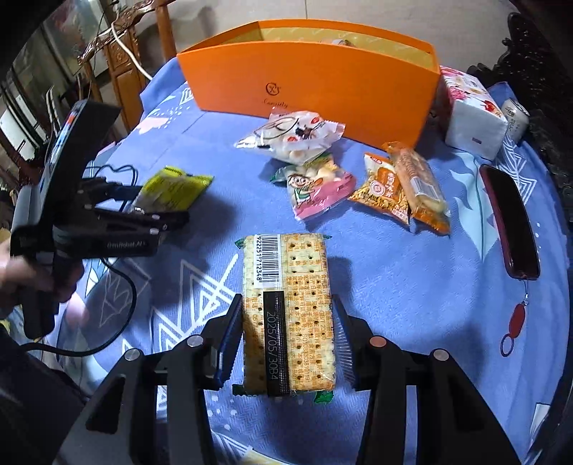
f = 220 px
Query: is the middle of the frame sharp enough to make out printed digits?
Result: Yes, the centre is in focus and the printed digits are visible.
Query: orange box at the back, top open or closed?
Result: open
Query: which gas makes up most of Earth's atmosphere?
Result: nitrogen
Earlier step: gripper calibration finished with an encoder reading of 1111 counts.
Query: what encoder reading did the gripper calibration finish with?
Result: 1111 counts
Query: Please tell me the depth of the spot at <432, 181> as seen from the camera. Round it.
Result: About 16 centimetres.
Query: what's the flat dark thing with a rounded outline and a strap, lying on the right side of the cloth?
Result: It looks like a mobile phone.
